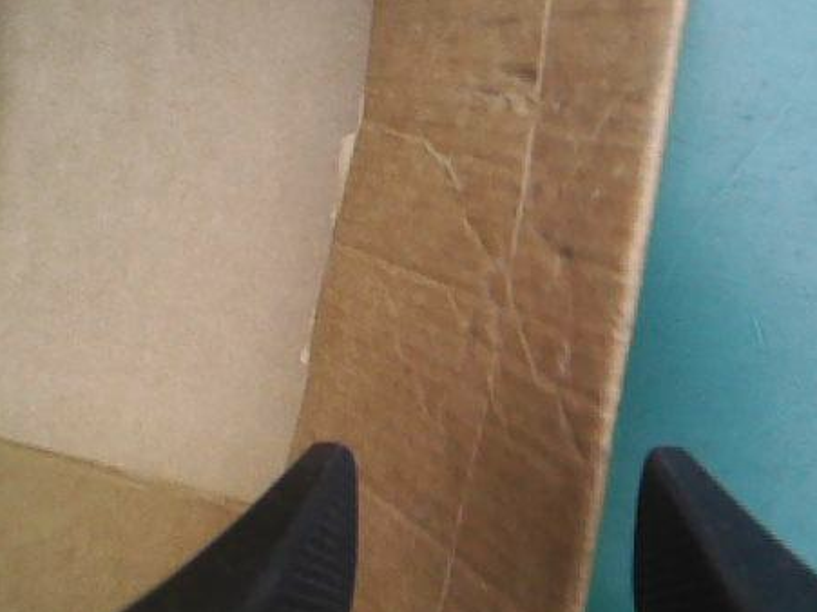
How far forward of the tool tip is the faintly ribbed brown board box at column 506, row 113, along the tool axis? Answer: about 2.8 in
